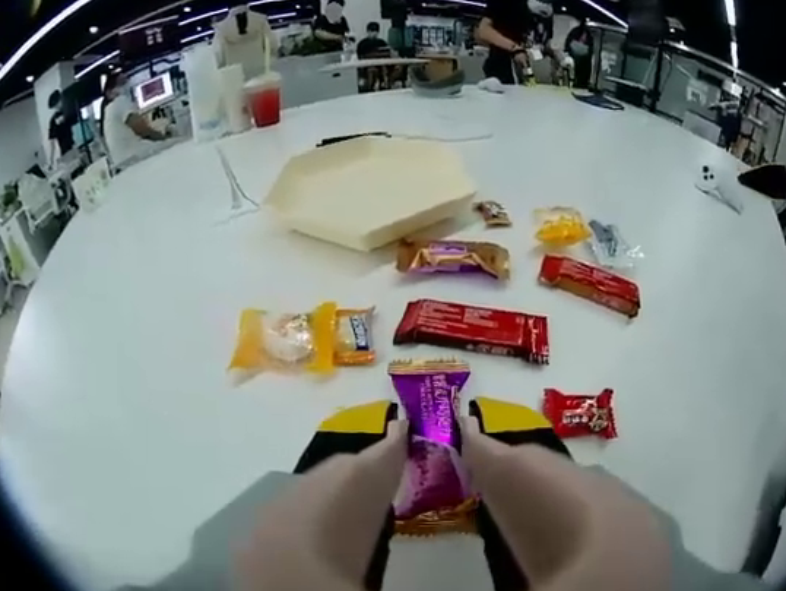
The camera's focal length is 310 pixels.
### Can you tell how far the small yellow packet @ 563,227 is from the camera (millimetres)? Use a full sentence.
Relative to the camera, the small yellow packet @ 563,227 sits at a depth of 245 millimetres.

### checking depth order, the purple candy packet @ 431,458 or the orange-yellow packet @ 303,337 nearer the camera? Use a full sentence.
Between the orange-yellow packet @ 303,337 and the purple candy packet @ 431,458, the nearer to the camera turns out to be the purple candy packet.

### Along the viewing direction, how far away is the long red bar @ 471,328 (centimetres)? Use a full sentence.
The long red bar @ 471,328 lies at roughly 17.9 centimetres from the camera.

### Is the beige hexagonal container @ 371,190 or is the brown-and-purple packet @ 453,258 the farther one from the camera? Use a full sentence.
Of the beige hexagonal container @ 371,190 and the brown-and-purple packet @ 453,258, the more remote from the camera is the beige hexagonal container.

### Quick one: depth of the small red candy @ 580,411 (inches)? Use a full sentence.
The estimated depth of the small red candy @ 580,411 from the camera is 5.3 inches.

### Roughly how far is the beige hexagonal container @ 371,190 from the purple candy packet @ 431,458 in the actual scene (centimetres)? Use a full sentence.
The real-world distance between the beige hexagonal container @ 371,190 and the purple candy packet @ 431,458 is approximately 27.3 centimetres.

